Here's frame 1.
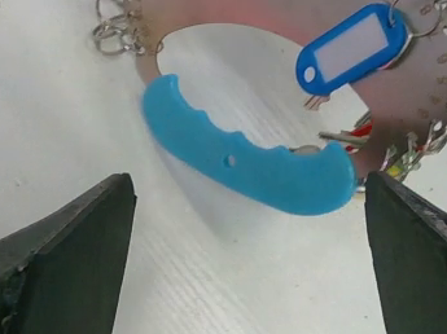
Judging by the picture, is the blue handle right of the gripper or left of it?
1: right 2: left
1
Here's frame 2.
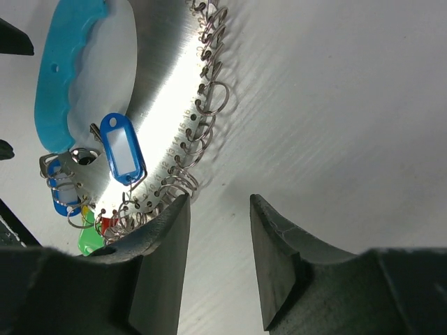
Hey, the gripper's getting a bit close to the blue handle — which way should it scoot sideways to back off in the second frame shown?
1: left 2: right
2
